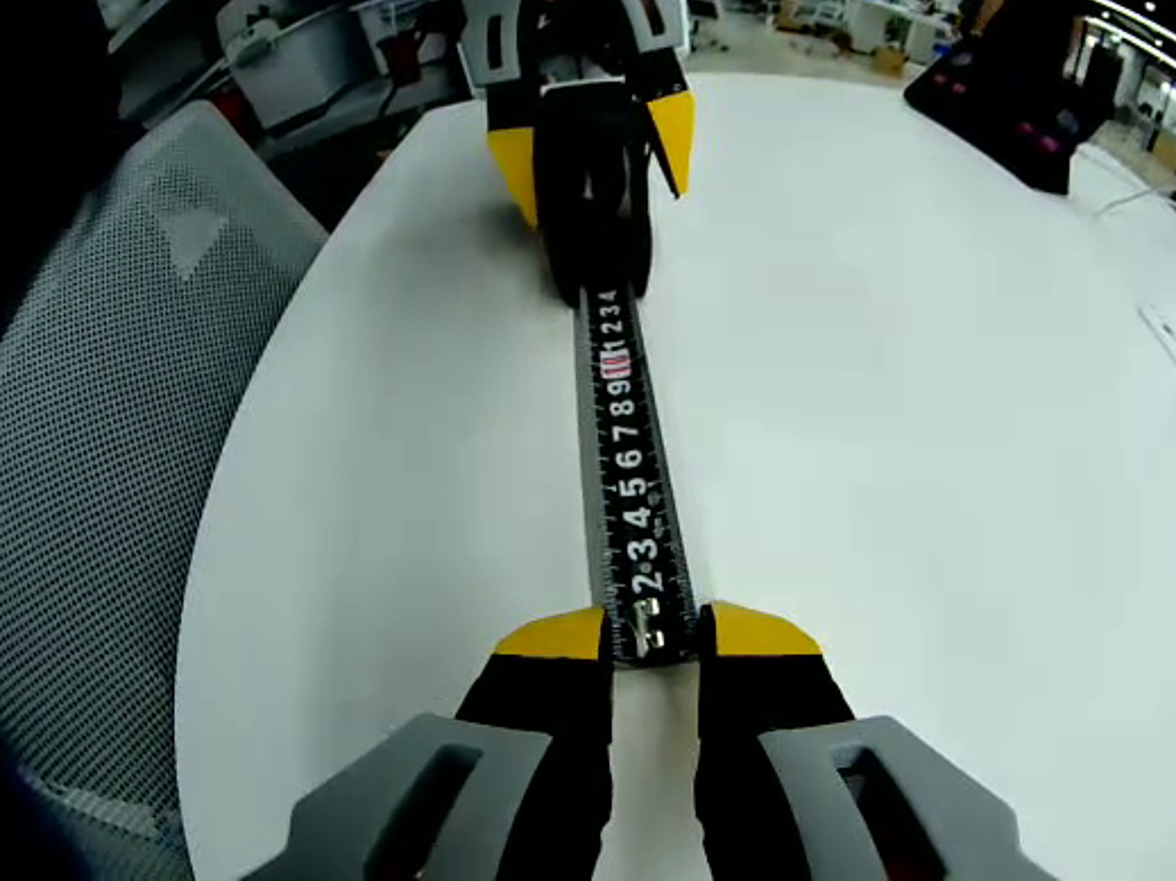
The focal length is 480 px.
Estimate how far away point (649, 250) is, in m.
0.203
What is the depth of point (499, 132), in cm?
18.9
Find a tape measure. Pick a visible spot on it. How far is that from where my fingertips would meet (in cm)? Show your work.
Where the fingertips would meet: pixel (671, 591), depth ≈ 12.5 cm
Tape measure: pixel (635, 540), depth ≈ 13.1 cm
Ahead = object depth - fingertip depth = 13.1 - 12.5 = 0.6 cm
Right of the fingertips ≈ -1.0 cm
Down from the fingertips ≈ -1.4 cm
Straight-line distance = √(ahead² + right² + down²) = √(0.6² + (-1.0)² + (-1.4)²) = 1.8 cm
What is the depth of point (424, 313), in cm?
21.7
